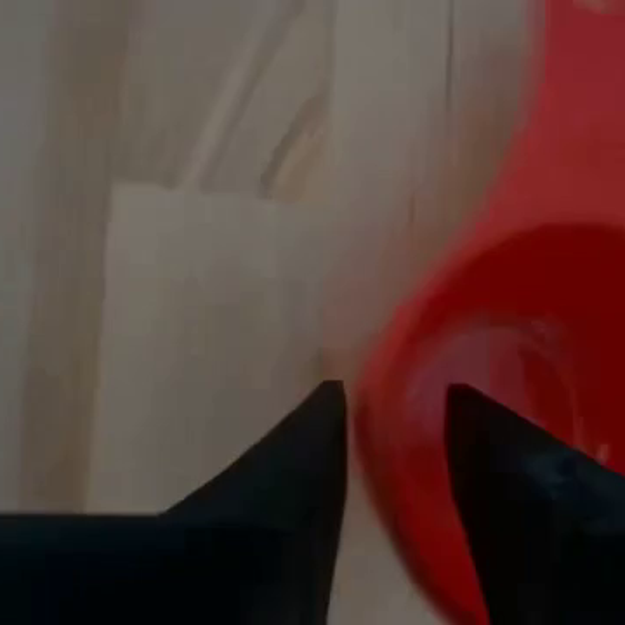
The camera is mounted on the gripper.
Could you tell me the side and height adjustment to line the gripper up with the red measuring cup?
Before approaching the red measuring cup, the arm must first move 38 millimetres to the right and 16 millimetres up.
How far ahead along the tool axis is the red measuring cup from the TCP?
The fingertips would draw even with the red measuring cup after a forward move of 17 millimetres.
